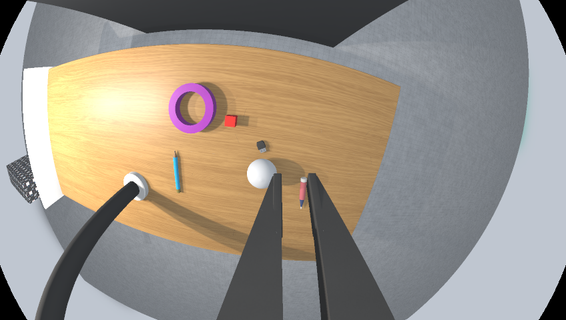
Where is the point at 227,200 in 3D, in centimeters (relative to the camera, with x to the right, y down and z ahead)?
(-14.7, 10.6, 47.2)

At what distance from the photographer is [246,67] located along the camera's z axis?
14.37 inches

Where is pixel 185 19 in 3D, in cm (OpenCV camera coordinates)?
(-54.2, -78.2, 73.3)

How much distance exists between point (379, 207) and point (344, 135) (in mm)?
1346

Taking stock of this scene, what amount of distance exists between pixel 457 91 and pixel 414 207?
1.226 metres

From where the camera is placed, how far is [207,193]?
46.3 centimetres

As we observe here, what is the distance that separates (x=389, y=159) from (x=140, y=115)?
1.534 meters

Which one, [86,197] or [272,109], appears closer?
[272,109]

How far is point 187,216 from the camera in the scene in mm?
487

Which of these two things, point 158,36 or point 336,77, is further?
point 158,36

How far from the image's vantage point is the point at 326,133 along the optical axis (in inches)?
16.72

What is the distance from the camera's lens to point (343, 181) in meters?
0.470

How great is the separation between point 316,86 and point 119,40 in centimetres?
164.4

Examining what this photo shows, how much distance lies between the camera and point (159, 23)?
738mm

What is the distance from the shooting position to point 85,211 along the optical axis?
1.375 meters

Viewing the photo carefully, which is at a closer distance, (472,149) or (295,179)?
(295,179)

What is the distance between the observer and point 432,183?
143.9 centimetres
